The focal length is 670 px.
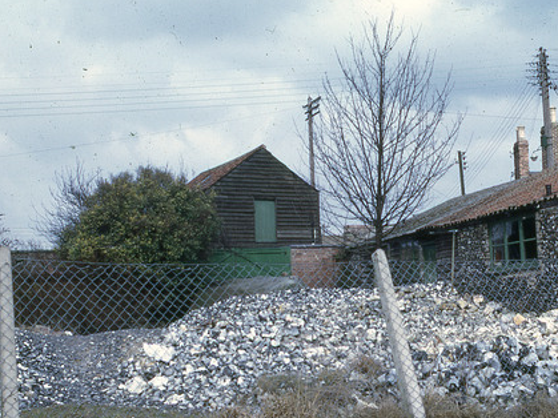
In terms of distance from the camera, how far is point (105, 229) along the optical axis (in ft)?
71.0

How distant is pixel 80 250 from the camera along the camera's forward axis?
68.9ft

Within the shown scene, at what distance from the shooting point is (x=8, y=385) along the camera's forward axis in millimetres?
4271

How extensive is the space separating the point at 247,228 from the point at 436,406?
25308 mm

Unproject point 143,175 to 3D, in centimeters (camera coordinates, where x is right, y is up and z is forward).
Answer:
(-460, 112, 2323)

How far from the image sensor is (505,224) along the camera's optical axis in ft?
67.7

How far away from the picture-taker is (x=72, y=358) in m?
10.2

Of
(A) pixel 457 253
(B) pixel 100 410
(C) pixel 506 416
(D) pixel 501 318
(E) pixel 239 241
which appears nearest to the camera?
(C) pixel 506 416

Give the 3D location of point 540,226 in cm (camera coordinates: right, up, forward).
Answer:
(723, -50, 1836)

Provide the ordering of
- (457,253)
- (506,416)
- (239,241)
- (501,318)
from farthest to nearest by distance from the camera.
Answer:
(239,241) → (457,253) → (501,318) → (506,416)

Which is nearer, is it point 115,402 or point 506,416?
point 506,416

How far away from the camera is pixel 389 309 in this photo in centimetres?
518

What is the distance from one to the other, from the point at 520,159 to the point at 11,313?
1277 inches

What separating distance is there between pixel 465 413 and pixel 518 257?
51.2 feet

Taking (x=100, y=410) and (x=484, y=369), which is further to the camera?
(x=100, y=410)

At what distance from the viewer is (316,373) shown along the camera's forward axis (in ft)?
20.4

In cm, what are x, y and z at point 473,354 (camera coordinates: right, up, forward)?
(194, -146, 656)

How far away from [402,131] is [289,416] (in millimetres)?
14851

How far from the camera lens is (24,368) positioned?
887 centimetres

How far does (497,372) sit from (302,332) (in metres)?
3.99

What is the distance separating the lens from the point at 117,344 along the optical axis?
1066cm

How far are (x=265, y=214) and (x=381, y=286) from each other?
1019 inches

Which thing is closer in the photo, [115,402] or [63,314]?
[115,402]
